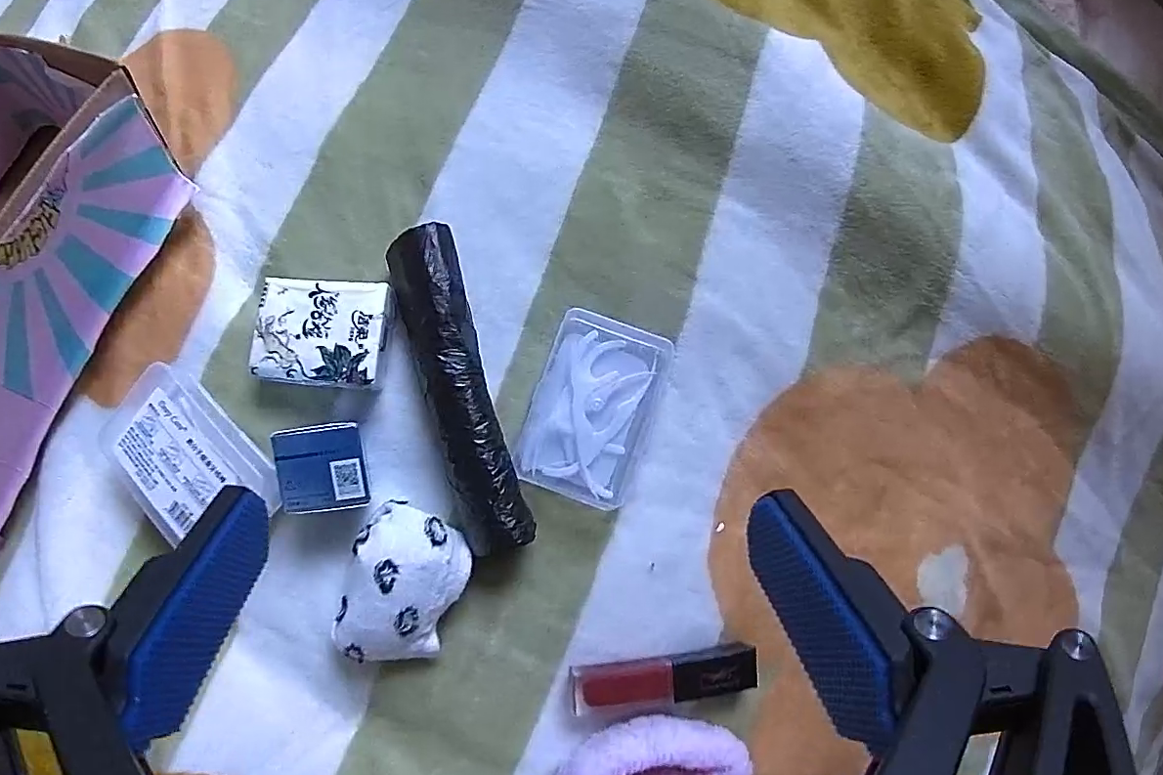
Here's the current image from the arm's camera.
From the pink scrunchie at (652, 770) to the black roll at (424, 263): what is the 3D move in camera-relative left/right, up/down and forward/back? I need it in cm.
9.3 centimetres to the left, then 20.1 centimetres up, then 7.9 centimetres forward

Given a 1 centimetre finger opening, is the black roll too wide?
yes

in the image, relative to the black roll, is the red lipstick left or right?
right

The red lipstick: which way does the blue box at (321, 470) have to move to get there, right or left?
right

